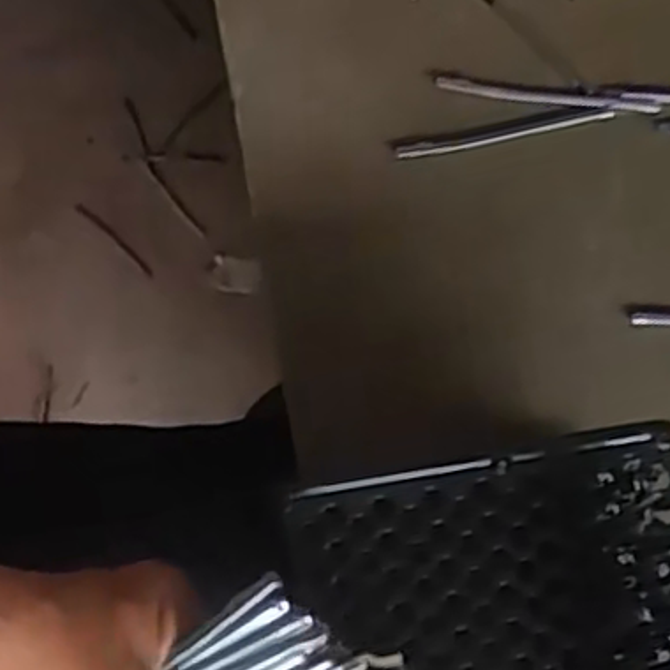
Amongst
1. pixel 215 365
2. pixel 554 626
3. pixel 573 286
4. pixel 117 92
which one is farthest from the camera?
pixel 117 92

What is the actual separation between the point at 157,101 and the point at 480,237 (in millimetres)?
654

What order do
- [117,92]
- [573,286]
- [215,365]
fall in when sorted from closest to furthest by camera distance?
1. [573,286]
2. [215,365]
3. [117,92]

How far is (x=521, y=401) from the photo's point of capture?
47.3 cm

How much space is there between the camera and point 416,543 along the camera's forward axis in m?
0.363

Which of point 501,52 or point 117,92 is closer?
point 501,52

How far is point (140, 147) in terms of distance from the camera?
105.9cm

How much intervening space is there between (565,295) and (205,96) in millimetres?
653

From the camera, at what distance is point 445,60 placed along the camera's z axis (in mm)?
517

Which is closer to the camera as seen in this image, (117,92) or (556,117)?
(556,117)

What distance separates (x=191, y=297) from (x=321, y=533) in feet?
2.165

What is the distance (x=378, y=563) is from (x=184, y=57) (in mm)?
817

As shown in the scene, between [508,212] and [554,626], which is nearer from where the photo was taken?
[554,626]

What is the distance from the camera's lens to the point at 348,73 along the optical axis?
516 millimetres

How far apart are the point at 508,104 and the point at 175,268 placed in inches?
21.74

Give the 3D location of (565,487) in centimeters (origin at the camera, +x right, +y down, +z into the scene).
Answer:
(8.0, 5.3, 37.5)

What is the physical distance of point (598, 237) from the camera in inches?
19.58

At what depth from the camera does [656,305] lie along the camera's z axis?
48.9 centimetres

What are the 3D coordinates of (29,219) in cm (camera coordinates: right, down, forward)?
(-29.8, -11.2, 103.1)

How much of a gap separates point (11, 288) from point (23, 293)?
1.3 cm

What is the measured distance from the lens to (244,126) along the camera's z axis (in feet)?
1.670

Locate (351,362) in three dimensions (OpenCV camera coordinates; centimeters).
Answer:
(0.7, 1.2, 48.1)

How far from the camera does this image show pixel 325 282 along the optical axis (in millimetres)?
491
